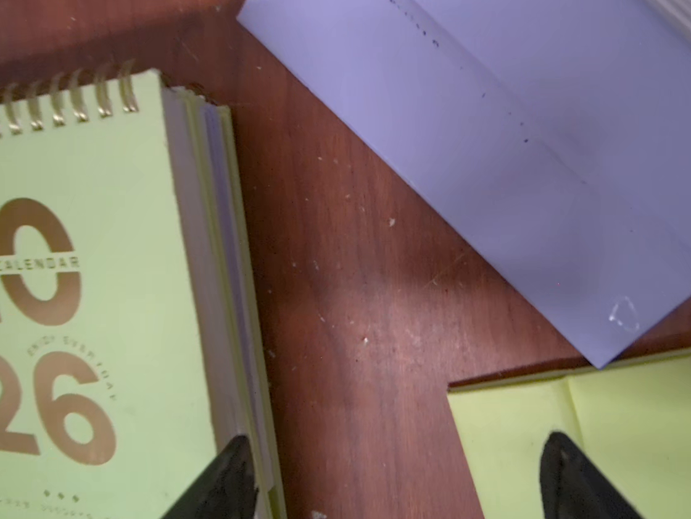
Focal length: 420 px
(1) In gripper-forward terms, how far away is the point at (x=535, y=104) from the tips? In centimetres, please. A rough figure will do.
Solution: 6cm
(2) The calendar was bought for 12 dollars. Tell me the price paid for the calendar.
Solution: The calendar cost 12 dollars.
(3) Could you work out how far sideways the hand must move to line up with the point at (x=535, y=104)? In centimetres, please. A rough figure will do.
Solution: 4cm to the right
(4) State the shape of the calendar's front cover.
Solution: The calendar's front cover is rectangular.
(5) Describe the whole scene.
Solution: A pale yellow-green spiral-bound calendar with brown lettering lies on the left of a reddish-brown wooden surface. A flat lavender item with a straight edge reaches in from the upper right, and a yellow item with a crease is at the lower right. Two dark gripper tips show at the bottom edge.
